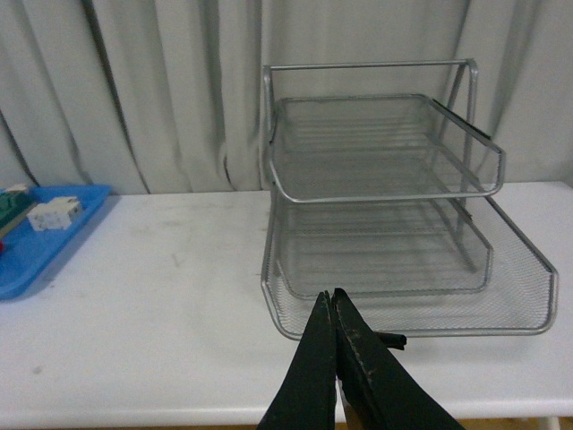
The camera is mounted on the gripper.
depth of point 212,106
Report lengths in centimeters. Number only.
63.3
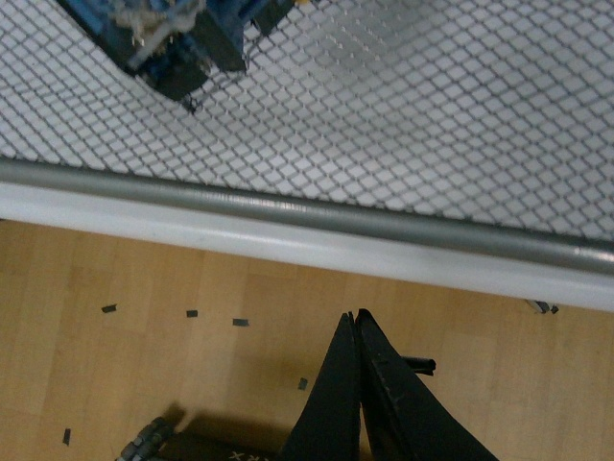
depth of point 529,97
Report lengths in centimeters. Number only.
16.0
